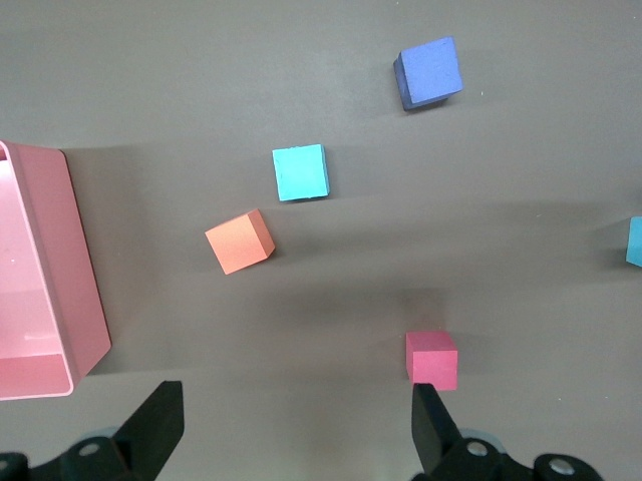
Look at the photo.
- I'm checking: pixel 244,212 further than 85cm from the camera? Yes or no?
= no
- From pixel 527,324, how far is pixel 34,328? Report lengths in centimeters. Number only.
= 73.2
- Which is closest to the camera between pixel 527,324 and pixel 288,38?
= pixel 288,38
